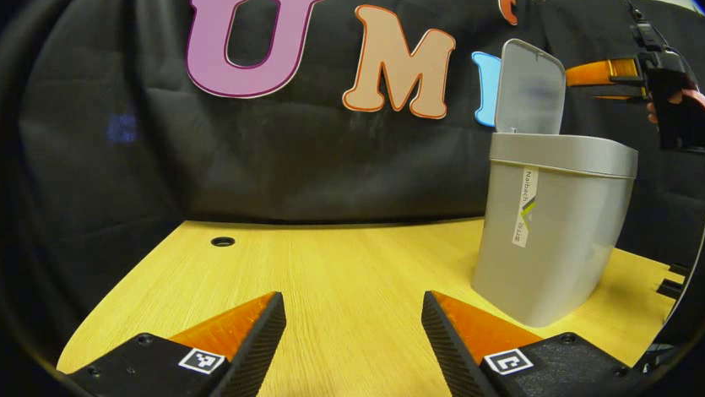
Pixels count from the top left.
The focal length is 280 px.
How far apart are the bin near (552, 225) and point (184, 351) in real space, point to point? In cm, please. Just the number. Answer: 35
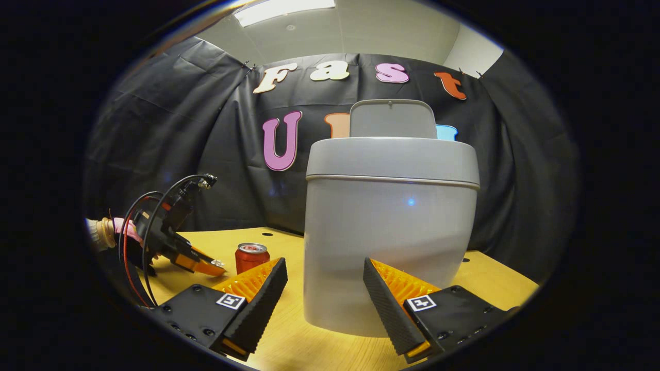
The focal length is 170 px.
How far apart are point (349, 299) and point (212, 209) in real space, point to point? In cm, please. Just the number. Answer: 90
